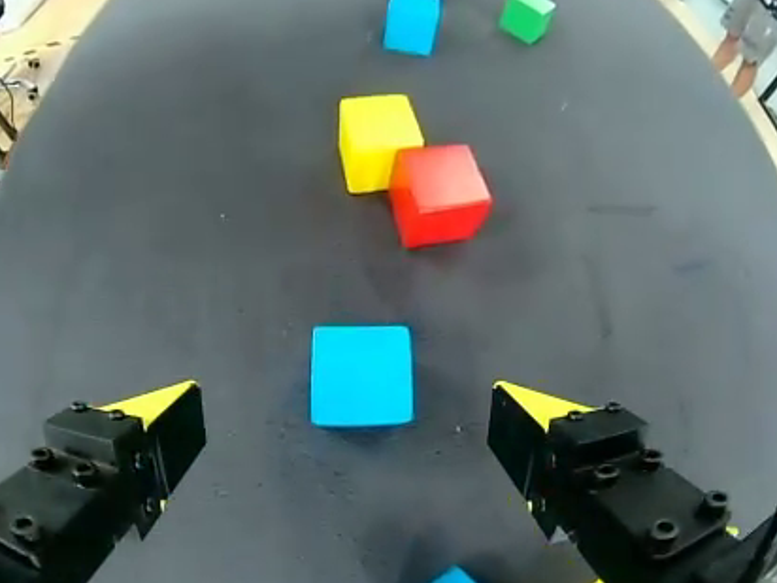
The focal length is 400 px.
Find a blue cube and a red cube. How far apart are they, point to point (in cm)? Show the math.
Blue cube: at (359, 361), depth ≈ 11.5 cm
Red cube: at (438, 191), depth ≈ 14.3 cm
Difference in the image plane ≈ 6.1 cm
Depth difference = 14.3 - 11.5 = 2.8 cm
Total distance = √(difference in the image plane² + depth difference²) = √(6.1² + 2.8²) = 6.7 cm
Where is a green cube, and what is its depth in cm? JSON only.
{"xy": [527, 16], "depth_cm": 23.1}
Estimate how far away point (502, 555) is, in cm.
11.0
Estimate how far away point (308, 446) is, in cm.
12.8
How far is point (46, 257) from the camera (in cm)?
15.0
